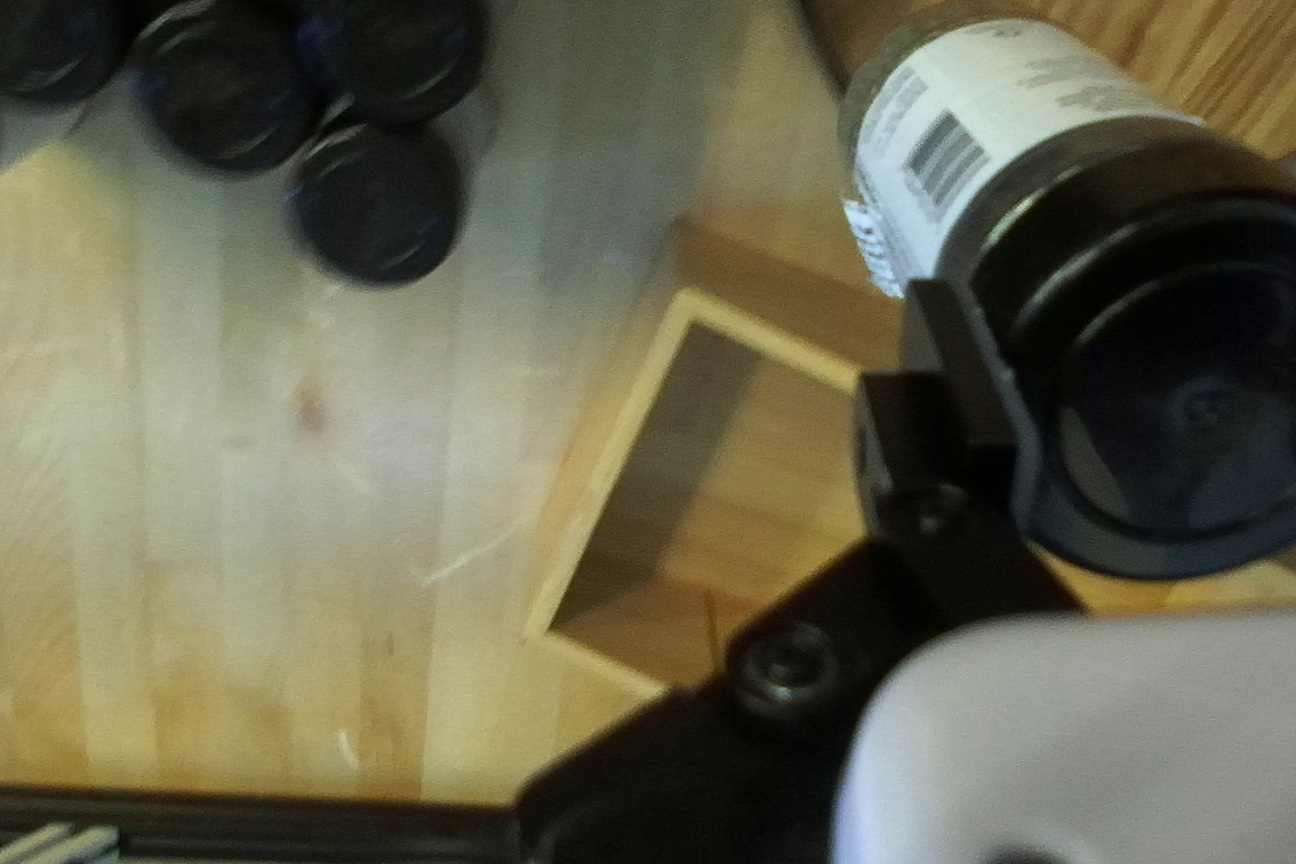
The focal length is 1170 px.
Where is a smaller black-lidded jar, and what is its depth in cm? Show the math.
Location: (229, 102)
Opposite edges: (188, 0), (257, 172)
Size in pixels = sqrt((257 - 188)**2 + (172 - 0)**2) = 185 px
Real size ~ 4.3 cm
Depth = focal length * real size / size in pixels = 1170 * 4.3 / 185 = 27.2 cm
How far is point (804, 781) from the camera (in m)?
0.107
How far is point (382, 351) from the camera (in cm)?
43.7
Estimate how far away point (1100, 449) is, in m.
0.146
